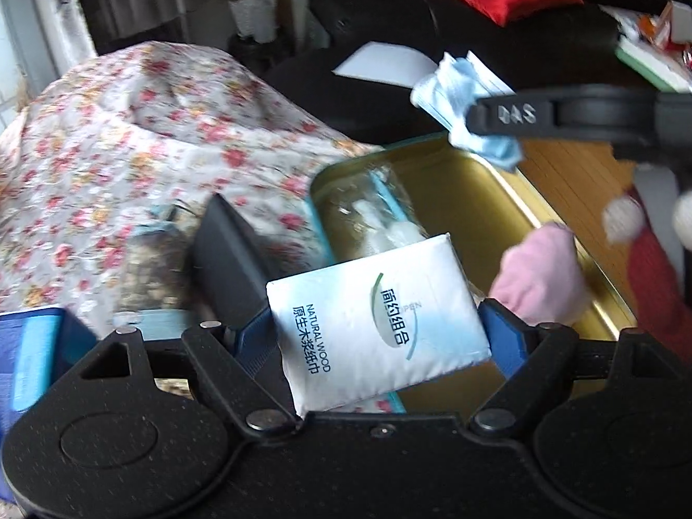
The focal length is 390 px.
**Question:** Vertically in the frame, which direction is the gold tin tray at (487, 209) from the white tissue pack: down or up?
**Answer:** up

**Question:** If the fingers spread to 8 centimetres, is the white tissue pack too wide for them? Yes or no?
**Answer:** no

**Question:** Looking at the gold tin tray at (487, 209), would the white tissue pack have to come closer to the camera or go farther from it to end up there?
**Answer:** farther

**Question:** Should the gold tin tray at (487, 209) go left or right if it is to be horizontally centred in this photo?
**Answer:** left

